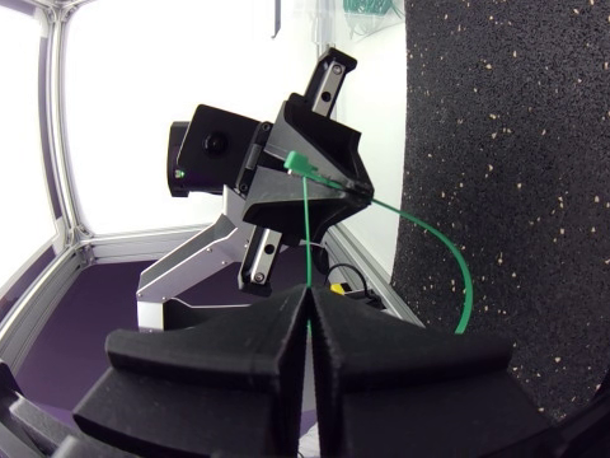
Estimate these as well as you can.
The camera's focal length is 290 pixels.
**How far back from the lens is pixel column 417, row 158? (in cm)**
about 35.9 centimetres

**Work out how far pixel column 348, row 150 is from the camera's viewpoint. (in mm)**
about 153 millimetres

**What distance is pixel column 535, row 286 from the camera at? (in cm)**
about 19.0 centimetres

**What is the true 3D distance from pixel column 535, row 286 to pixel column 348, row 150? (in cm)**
about 20.5 centimetres

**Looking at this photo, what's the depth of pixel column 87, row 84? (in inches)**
about 20.9 inches

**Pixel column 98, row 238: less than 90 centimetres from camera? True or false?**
true

